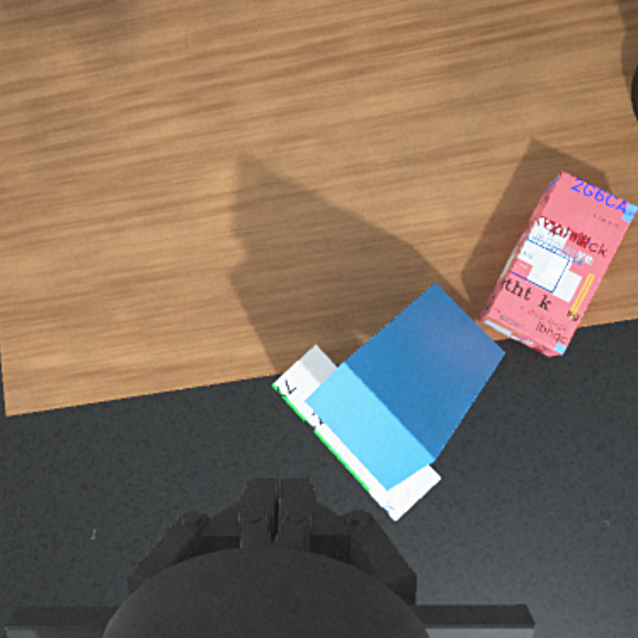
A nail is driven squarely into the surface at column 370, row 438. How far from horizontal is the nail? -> 48°
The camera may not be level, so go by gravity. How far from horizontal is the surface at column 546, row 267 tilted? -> 0°
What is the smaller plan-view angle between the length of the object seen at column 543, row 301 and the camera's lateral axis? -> 62°
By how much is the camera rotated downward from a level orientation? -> 83°
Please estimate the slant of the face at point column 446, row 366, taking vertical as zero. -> 42°
